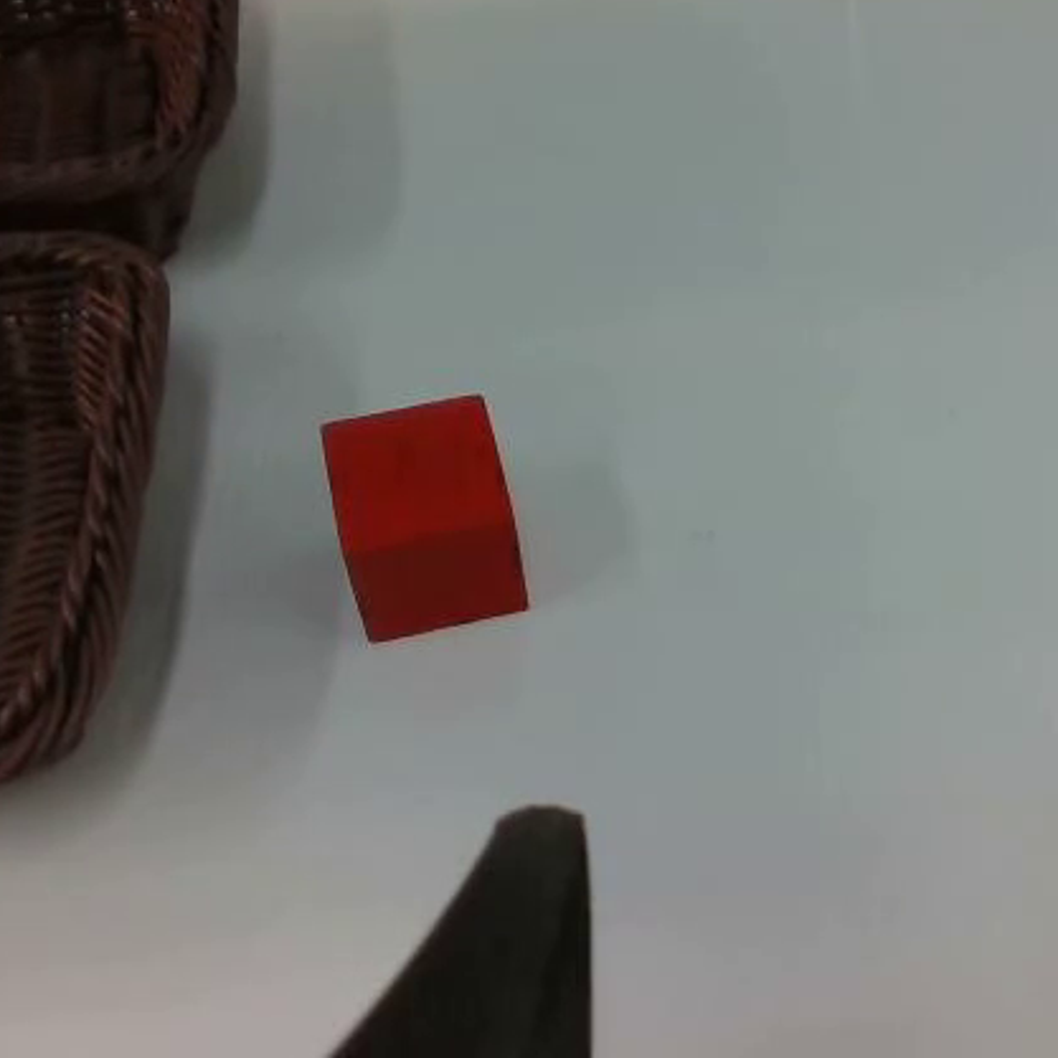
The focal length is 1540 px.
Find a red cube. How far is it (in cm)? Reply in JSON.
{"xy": [417, 475], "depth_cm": 44.2}
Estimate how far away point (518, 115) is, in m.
0.627
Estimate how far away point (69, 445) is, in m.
0.496
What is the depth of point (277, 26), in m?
0.671
